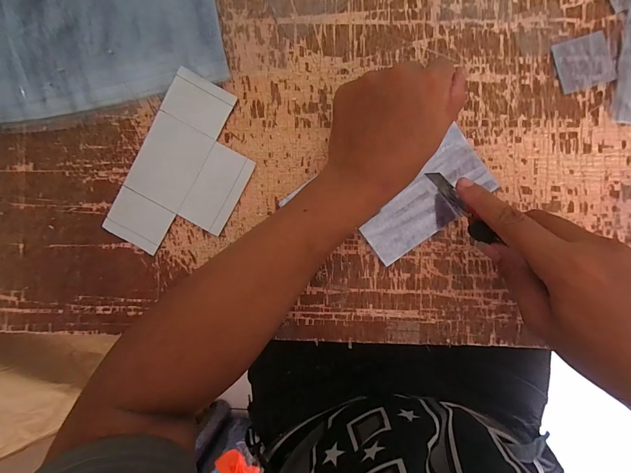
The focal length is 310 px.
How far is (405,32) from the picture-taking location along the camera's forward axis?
289 millimetres

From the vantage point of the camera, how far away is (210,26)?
0.29m

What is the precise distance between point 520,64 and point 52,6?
1.448 ft

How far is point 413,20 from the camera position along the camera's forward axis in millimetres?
289

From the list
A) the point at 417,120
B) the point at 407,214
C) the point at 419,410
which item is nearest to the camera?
the point at 417,120

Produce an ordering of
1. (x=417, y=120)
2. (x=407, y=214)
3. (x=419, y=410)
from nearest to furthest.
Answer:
(x=417, y=120)
(x=407, y=214)
(x=419, y=410)

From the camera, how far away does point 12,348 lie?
663 mm

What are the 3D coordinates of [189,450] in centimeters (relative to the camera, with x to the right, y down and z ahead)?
(-8.8, 15.0, 21.6)

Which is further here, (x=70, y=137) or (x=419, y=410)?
(x=419, y=410)

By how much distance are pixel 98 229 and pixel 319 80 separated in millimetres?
256

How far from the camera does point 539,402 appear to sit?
469mm

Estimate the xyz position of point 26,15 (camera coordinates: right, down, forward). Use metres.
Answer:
(-0.273, -0.209, 0.291)

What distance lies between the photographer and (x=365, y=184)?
0.23 metres

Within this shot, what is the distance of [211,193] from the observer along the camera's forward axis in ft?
0.95

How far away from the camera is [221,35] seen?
294 mm

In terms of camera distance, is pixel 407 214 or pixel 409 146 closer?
pixel 409 146

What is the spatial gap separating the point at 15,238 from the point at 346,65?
1.197 ft

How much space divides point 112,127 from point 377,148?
0.841 feet

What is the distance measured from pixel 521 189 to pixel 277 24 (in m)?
0.27

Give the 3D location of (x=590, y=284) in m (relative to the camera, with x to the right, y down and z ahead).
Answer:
(0.164, 0.029, 0.184)

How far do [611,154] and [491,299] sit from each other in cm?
16.8

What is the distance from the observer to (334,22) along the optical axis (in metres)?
0.29
